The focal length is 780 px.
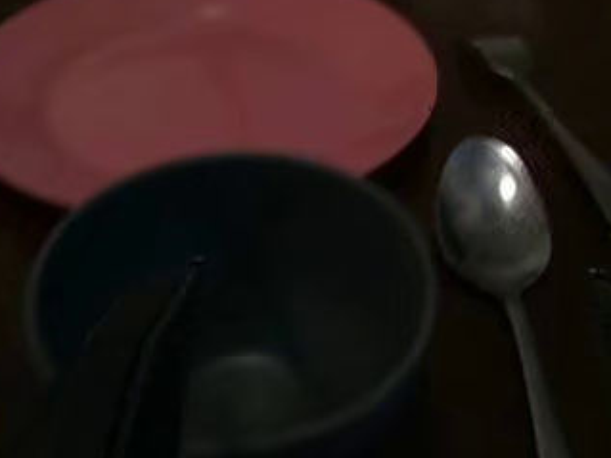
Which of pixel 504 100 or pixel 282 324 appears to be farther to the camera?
pixel 504 100

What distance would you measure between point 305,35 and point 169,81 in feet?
0.247

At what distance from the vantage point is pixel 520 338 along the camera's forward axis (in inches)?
9.30

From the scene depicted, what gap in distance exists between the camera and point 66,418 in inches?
2.89

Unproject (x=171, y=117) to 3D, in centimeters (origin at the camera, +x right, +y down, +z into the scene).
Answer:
(-5.8, -4.8, 33.7)

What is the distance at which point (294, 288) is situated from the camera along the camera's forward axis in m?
0.228

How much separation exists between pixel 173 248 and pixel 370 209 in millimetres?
58

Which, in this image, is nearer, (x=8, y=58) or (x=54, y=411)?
(x=54, y=411)

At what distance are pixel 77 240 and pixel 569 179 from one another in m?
0.200

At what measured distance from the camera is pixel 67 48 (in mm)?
374

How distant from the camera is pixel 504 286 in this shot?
0.252 metres

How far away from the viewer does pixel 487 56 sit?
0.375 meters

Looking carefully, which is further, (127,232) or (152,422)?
(127,232)

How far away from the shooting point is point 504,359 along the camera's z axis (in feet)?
0.778

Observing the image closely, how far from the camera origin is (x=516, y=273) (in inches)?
10.04

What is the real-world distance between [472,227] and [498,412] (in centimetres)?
6.7

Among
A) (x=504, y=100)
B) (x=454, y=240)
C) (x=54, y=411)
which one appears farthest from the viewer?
(x=504, y=100)

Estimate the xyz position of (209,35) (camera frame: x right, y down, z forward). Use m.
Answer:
(-0.048, -0.098, 0.393)

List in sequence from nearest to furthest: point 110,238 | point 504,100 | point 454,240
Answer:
point 110,238
point 454,240
point 504,100

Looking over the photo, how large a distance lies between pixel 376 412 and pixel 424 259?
0.140 ft

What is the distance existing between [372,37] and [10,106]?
0.169m

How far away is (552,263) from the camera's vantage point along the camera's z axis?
10.67 inches

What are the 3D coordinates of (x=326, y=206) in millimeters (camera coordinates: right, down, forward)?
(6, -6, 214)
